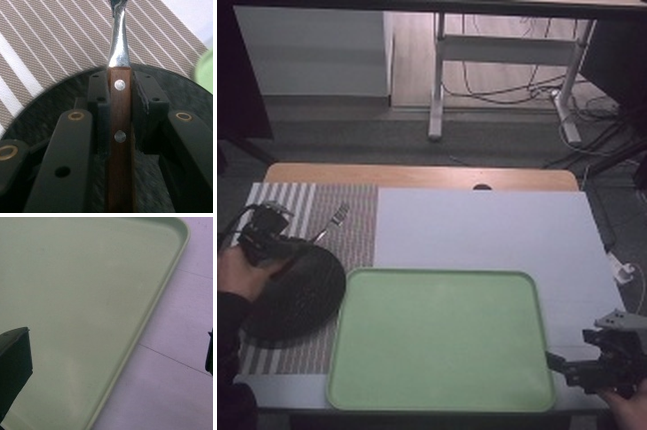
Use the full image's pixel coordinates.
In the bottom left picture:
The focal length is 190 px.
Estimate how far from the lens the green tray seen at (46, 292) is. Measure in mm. 223 millimetres.
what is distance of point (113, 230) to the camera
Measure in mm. 252 millimetres.
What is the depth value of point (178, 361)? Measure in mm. 172 millimetres.
